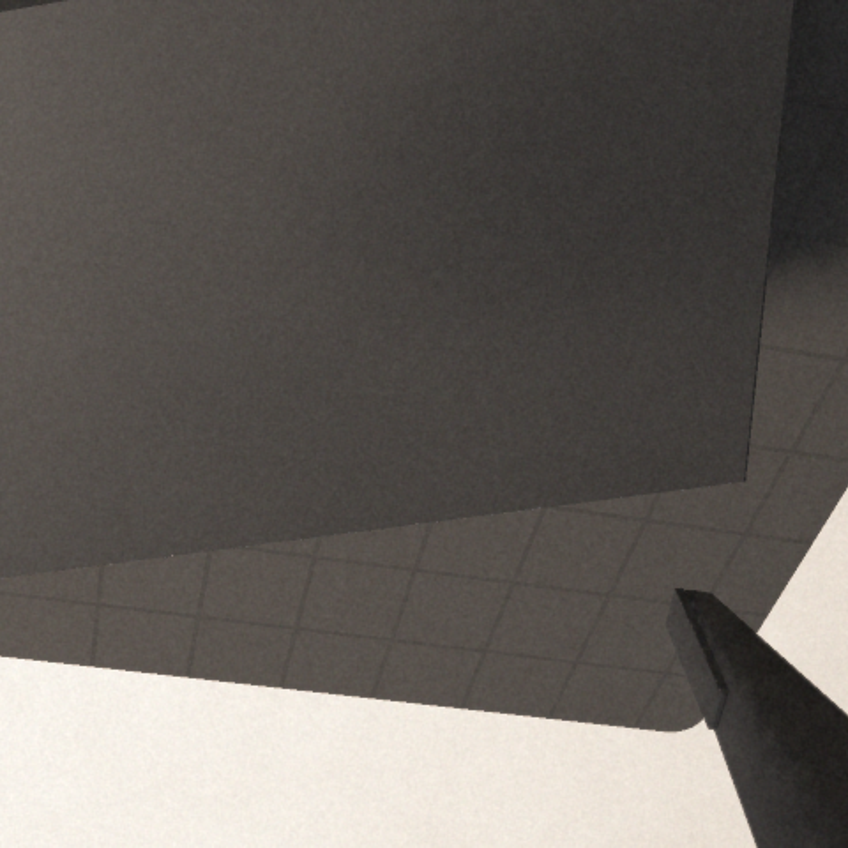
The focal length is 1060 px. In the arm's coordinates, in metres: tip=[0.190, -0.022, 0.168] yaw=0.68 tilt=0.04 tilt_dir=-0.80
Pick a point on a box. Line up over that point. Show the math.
Box: pixel (253, 264)
Spot straight below the gripper: (300, 305)
Offset right in the picture ≈ -0.009 m
Offset up in the picture ≈ 0.008 m
Picture right, in the arm's axes = (cos(yaw), sin(yaw)) = (cos(0.68), sin(0.68)) = (0.778, 0.629)
Picture up, in the arm's axes = (-sin(yaw), cos(yaw)) = (-0.629, 0.778)
Move = offset right × picture right + offset up × picture up = -0.009 × (0.778, 0.629) + 0.008 × (-0.629, 0.778) = (-0.012, 0.001) m
New position = tip + move = (0.190, -0.022) + (-0.012, 0.001) = (0.178, -0.021) m
Length of the move = √((-0.012)² + 0.001²) = 0.012 m
Lined up before moving (within 0.02 m)? 0.012 < 0.02, so yes
